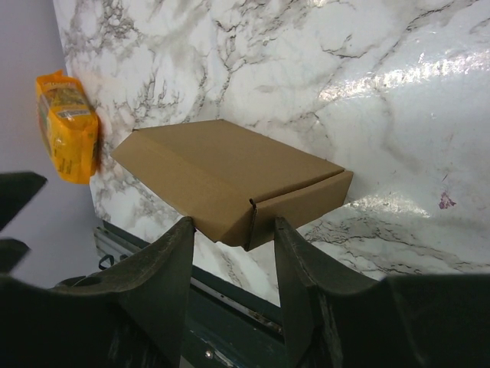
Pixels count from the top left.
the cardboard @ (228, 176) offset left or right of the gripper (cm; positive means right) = -0.3
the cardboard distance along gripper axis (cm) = 2.3
